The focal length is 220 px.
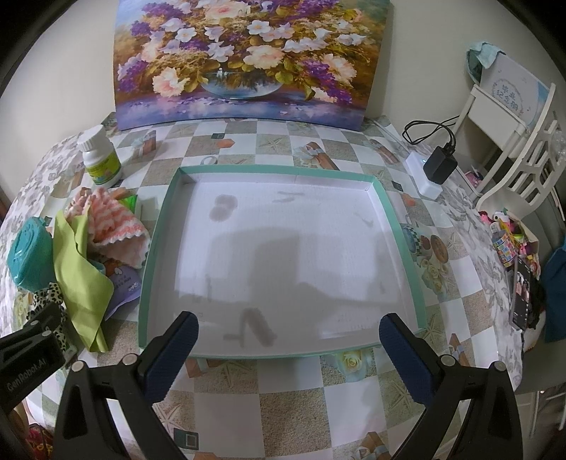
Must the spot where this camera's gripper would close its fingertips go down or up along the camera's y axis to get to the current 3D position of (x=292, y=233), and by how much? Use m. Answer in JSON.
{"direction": "up", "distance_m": 0.055}

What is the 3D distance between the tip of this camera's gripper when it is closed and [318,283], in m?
0.10

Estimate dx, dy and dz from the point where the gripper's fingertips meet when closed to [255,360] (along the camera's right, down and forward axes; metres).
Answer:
(-0.030, 0.066, 0.052)

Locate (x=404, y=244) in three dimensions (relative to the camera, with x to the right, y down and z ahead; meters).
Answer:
(0.146, -0.006, 0.243)

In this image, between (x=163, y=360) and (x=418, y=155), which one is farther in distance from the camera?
(x=418, y=155)

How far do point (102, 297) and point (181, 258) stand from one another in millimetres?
101

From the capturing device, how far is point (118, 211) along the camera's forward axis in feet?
0.65

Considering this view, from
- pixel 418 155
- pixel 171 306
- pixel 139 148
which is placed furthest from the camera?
pixel 418 155

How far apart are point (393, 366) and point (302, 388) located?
0.338 feet

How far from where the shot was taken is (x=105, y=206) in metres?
0.19

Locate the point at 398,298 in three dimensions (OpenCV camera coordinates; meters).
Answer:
(0.134, 0.059, 0.232)

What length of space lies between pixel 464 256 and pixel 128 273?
499mm

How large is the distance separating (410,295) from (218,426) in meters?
0.25

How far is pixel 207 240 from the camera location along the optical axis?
23.5 cm

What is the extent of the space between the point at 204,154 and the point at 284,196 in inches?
6.28

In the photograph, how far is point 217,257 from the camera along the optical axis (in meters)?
0.23

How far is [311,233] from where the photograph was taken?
0.853 feet

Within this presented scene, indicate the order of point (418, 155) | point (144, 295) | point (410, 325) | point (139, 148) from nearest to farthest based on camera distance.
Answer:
point (144, 295)
point (410, 325)
point (139, 148)
point (418, 155)

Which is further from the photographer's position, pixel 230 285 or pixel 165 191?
pixel 165 191

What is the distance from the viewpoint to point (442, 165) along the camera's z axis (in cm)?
29.9

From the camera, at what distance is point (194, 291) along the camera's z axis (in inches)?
8.04

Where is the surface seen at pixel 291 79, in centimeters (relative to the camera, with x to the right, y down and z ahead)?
(1.0, -34.4, 34.0)

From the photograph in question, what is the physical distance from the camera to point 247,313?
0.20 meters

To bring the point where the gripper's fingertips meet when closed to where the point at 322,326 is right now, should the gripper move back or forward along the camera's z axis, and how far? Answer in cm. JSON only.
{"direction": "forward", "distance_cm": 7.6}

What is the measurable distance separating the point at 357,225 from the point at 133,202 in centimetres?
29.6

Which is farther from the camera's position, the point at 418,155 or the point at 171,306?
the point at 418,155

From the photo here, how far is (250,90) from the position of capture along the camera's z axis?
351 millimetres
